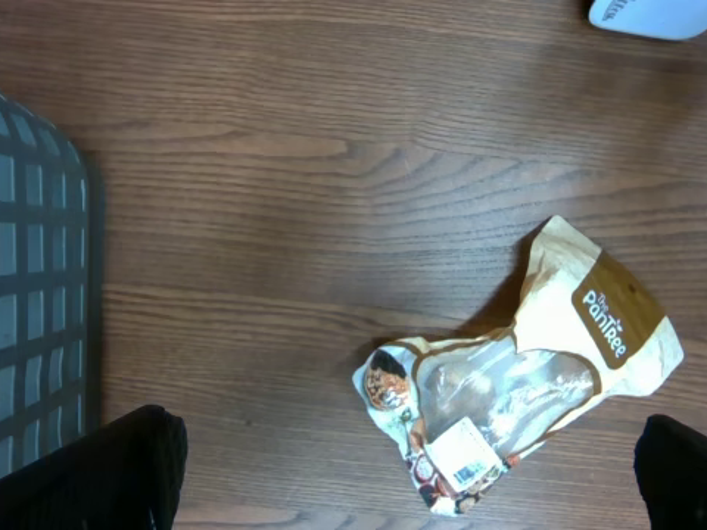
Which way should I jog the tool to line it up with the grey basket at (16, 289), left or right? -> left
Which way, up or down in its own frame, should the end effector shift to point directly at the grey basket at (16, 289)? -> down
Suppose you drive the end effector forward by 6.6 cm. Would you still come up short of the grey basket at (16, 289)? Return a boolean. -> true
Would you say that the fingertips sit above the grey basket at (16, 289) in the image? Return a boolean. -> false
